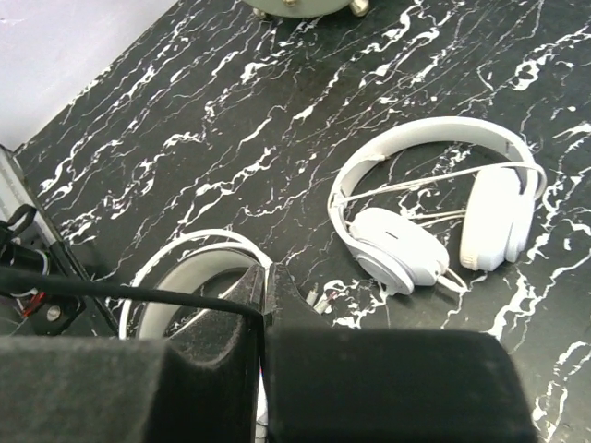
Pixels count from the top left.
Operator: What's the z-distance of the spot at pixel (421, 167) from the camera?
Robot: 43.5cm
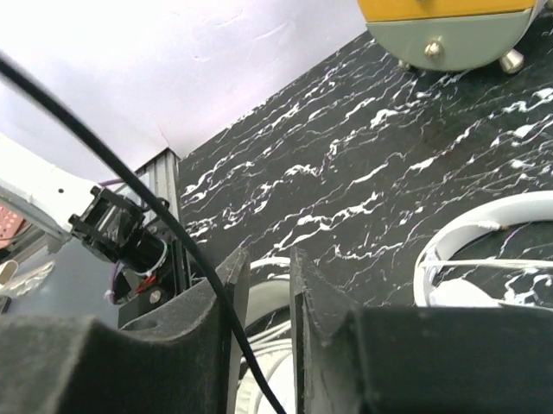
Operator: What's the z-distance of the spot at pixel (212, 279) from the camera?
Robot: 10.6cm
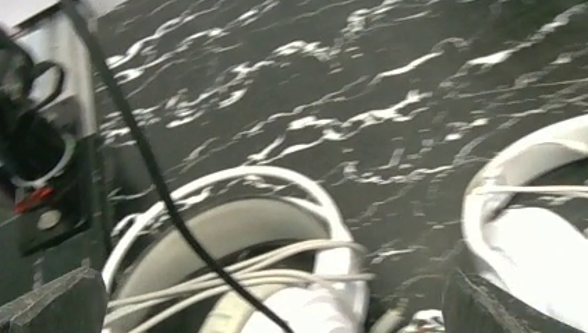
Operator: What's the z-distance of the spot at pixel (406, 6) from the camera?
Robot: 57.2cm
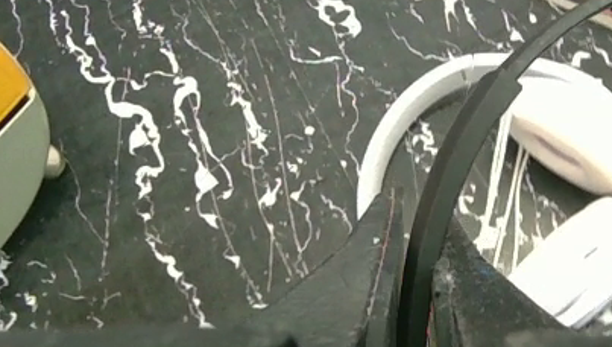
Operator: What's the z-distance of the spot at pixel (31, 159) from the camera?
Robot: 44.3cm
